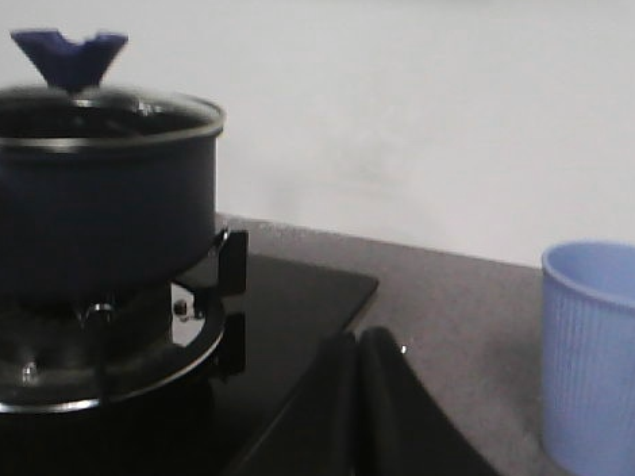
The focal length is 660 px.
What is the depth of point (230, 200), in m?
0.683
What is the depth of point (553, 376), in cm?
32.6
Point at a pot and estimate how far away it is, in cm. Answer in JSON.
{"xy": [72, 189], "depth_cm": 32.0}
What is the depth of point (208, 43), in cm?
64.5
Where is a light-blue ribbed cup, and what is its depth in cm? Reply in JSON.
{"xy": [627, 308], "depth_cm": 29.1}
